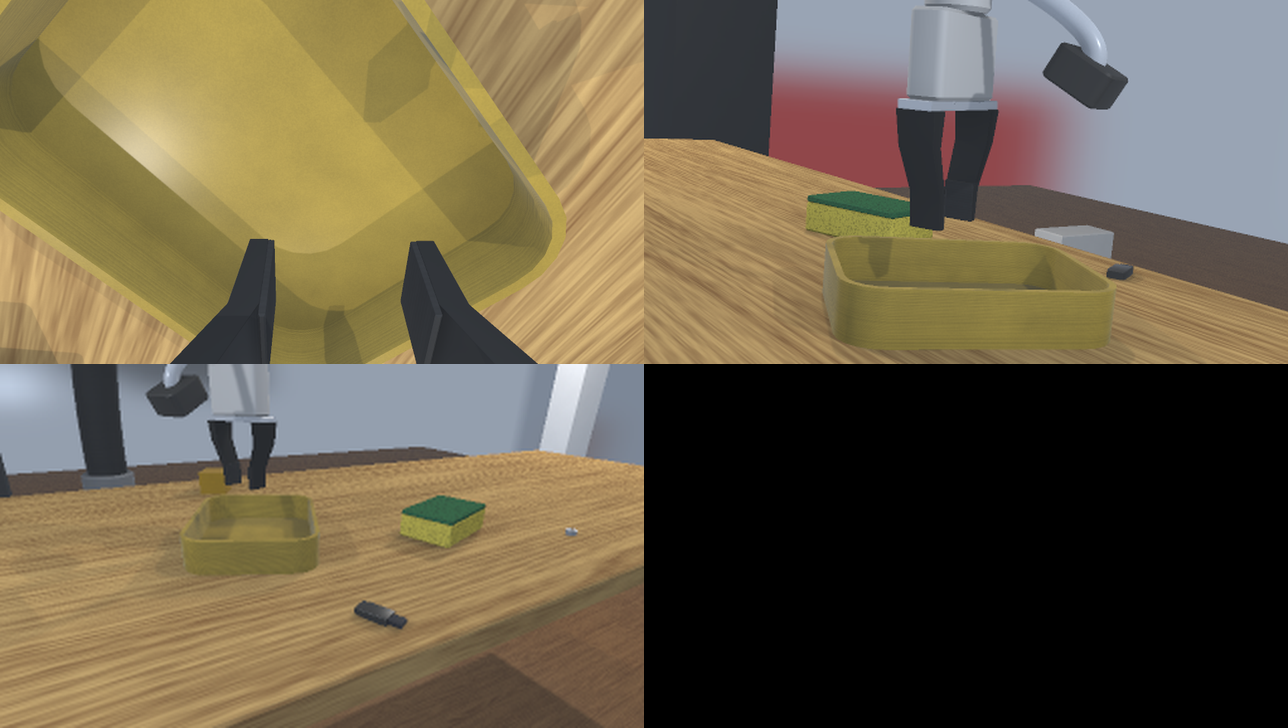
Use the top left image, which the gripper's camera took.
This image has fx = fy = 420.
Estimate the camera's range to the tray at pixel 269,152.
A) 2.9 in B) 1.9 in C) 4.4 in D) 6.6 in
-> D
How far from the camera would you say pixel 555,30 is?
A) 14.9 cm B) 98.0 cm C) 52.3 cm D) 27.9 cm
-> A
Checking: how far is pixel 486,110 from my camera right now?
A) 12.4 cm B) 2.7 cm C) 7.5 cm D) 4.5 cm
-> A
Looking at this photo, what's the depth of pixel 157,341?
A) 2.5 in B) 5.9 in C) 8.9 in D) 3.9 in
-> C
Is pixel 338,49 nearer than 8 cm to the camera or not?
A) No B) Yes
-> A
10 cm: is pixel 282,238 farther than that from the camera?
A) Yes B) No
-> A
